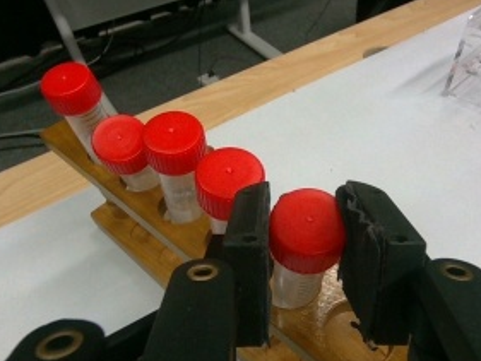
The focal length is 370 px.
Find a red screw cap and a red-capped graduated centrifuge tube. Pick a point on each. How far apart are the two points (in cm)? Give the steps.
Red screw cap: pixel (69, 84), depth ≈ 15.0 cm
Red-capped graduated centrifuge tube: pixel (117, 141), depth ≈ 13.7 cm
Gap in the image plane ≈ 3.5 cm
Depth gap = 15.0 − 13.7 = 1.3 cm
Straight-line distance = √(gap in the image plane² + depth gap²) = √(3.5² + 1.3²) = 3.7 cm
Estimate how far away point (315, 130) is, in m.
0.33
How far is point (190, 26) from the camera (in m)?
1.91
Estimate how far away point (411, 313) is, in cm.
7.6
